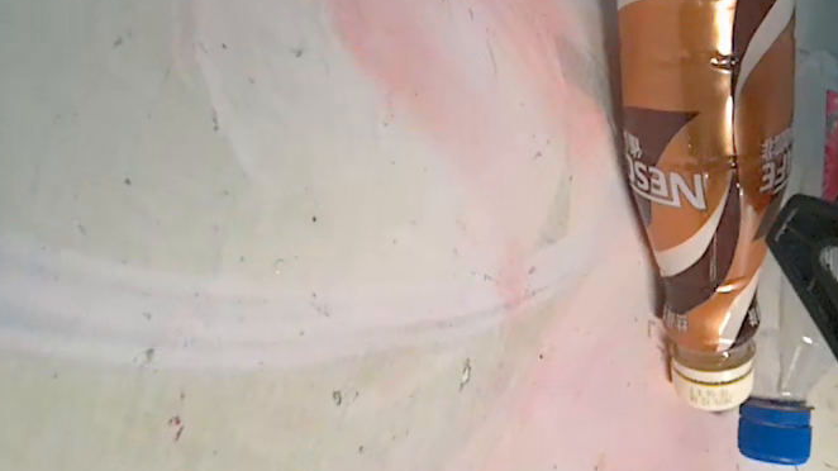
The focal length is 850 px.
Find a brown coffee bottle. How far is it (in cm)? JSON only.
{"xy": [706, 144], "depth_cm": 27.2}
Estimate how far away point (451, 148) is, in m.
0.245
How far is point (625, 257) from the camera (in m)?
0.323
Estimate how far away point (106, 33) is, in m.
0.167
